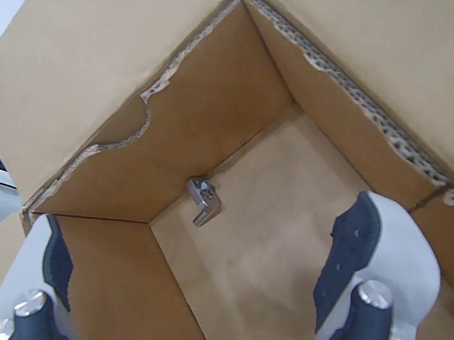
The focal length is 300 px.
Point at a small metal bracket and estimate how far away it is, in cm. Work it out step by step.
Pixel: (199, 188)
Opposite edges: (200, 177), (208, 220)
Size in the image = √((208 − 200)² + (220 − 177)²) = 44 px
Real size ≈ 4.3 cm
Distance = focal length × real size ÷ size in the image = 300 × 4.3 ÷ 44 = 29.3 cm
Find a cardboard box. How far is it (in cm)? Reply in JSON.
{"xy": [143, 69], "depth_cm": 18.1}
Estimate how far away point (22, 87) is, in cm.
23.1
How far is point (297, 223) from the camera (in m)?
0.25
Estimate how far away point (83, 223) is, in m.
0.25
